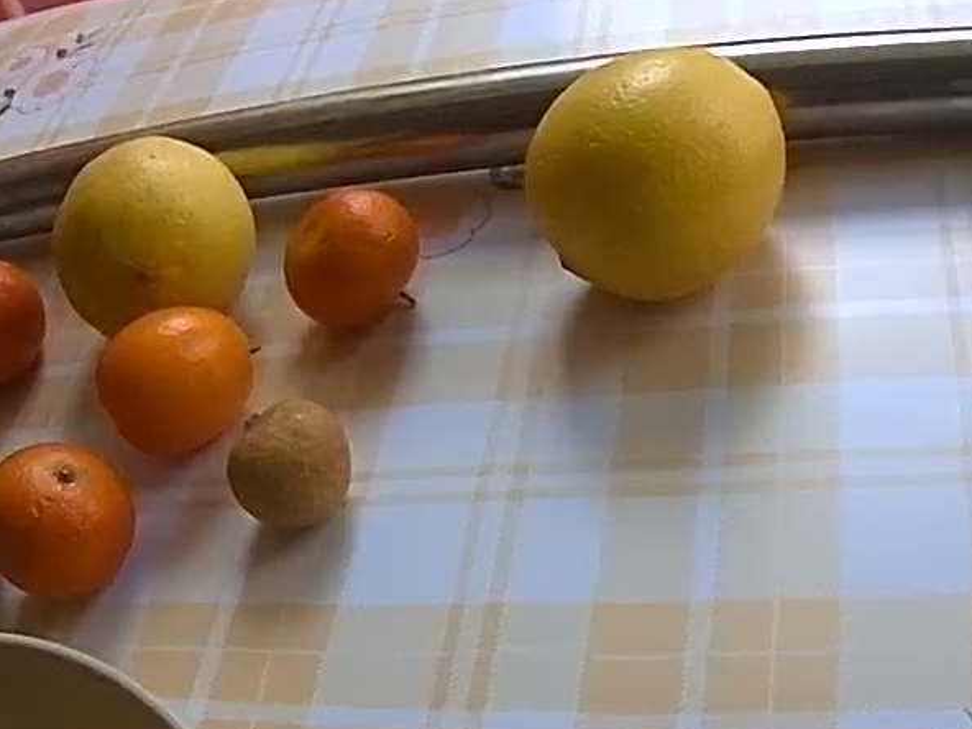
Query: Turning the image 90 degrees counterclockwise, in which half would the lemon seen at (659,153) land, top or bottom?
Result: top
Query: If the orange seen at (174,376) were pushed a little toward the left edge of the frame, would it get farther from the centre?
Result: yes
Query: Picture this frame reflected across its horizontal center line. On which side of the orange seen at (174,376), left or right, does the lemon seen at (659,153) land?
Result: right
